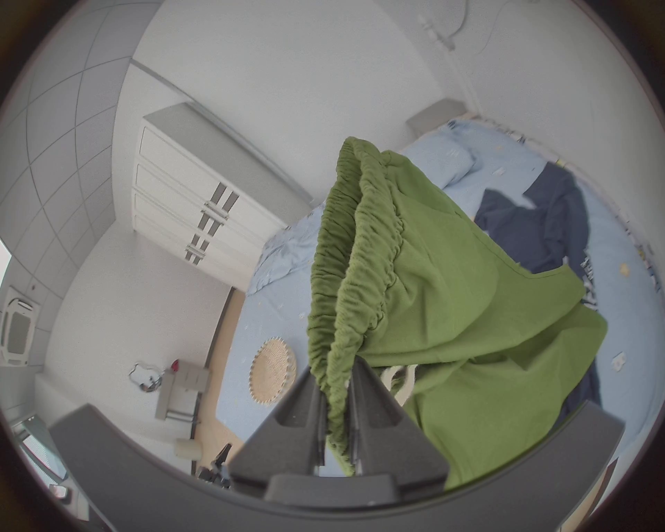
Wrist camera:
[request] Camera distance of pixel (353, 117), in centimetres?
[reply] 116.2 centimetres
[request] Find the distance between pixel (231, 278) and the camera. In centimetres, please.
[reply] 224.2 centimetres
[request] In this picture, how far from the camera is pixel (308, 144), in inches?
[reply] 53.9 inches
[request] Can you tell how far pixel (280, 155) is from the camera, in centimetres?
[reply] 145.5 centimetres
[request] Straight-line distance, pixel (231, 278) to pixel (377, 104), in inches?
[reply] 98.9 inches
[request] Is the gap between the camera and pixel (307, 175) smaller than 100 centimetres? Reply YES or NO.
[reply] NO
